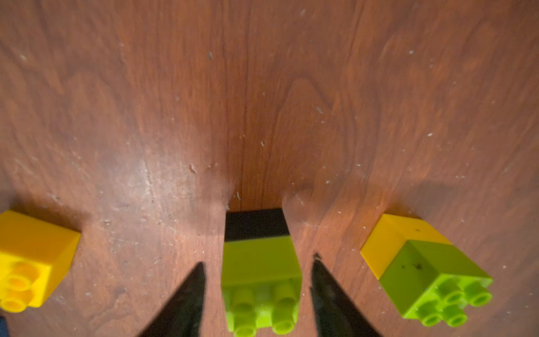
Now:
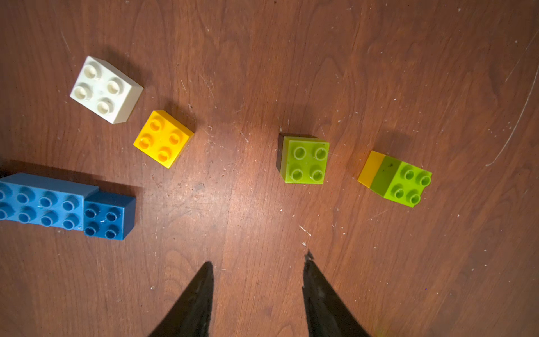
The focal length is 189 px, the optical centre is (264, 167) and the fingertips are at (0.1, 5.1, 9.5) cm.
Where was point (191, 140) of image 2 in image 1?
[79, 241]
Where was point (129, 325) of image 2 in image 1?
out of view
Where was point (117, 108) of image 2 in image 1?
out of view
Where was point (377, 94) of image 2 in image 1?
[397, 131]
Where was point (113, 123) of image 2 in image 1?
out of view
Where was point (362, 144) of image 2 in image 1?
[367, 207]
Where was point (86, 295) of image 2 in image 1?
out of view
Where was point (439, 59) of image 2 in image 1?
[529, 49]
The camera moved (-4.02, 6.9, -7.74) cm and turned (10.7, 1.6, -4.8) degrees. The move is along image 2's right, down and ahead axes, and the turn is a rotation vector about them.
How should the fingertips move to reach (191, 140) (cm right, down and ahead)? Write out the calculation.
In image 1: (79, 241)
Lens distortion: small
With the camera's turn undone = (79, 241) rotated by (-10.7, -1.6, 4.8) degrees = (43, 270)
Disparity in x = 43 - 191 = -148 px
Pixels from centre = 43 - 264 = -221 px
Depth = (focal length * move right - pixels from centre * move ahead) / disparity = (189 * (-4.02) - (-221) * (-7.74)) / (-148) = (-759.78 - 1710.54) / (-148) = -2470.32 / (-148) = 16.7 cm
Right of the camera: about -6.4 cm
Down from the camera: about -2.2 cm
Offset = (right, down, depth) - fingertips = (-6.4, -2.2, 16.7) - (0.1, 5.1, 9.5) = (-6.5, -7.3, 7.2) cm
Between the fingers? no
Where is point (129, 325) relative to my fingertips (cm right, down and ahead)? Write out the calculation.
In image 1: out of view, so can't triangulate
Estimated depth: about 21.4 cm
Right of the camera: about -15.2 cm
Down from the camera: about 16.8 cm
Offset = (right, down, depth) - fingertips = (-15.2, 16.8, 21.4) - (0.1, 5.1, 9.5) = (-15.3, 11.7, 11.9) cm
Between the fingers? no
